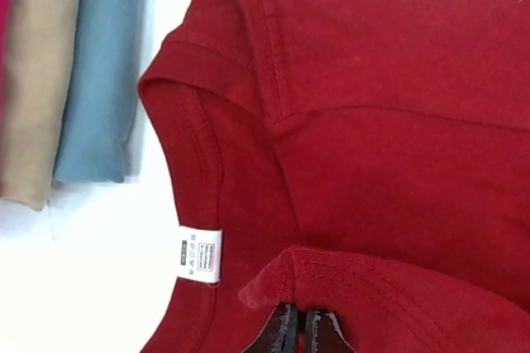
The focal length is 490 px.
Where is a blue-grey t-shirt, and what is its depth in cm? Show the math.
Pixel: (101, 57)
Edges: (75, 46), (140, 55)
Apparent size = sqrt((140 - 75)^2 + (55 - 46)^2) = 66 px
Physical size ≈ 2.9 cm
Distance = focal length * physical size / apparent size = 490 * 2.9 / 66 = 21.5 cm
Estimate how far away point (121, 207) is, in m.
0.25
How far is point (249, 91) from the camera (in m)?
0.24
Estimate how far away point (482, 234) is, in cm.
23.8
